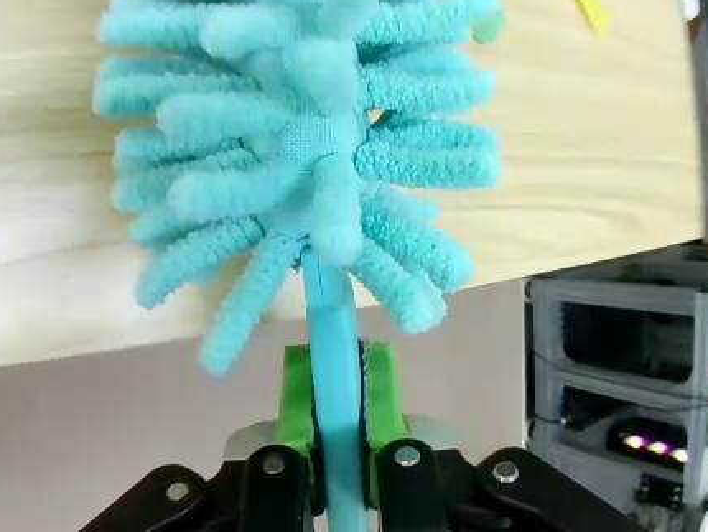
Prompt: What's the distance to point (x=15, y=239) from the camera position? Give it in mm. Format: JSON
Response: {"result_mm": 137}

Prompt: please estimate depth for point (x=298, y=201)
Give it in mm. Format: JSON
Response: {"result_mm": 104}

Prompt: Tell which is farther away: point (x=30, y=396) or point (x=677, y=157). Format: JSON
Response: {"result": "point (x=30, y=396)"}

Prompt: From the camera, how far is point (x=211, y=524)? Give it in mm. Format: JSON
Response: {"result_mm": 100}

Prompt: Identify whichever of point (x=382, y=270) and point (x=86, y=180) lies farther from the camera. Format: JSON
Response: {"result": "point (x=86, y=180)"}

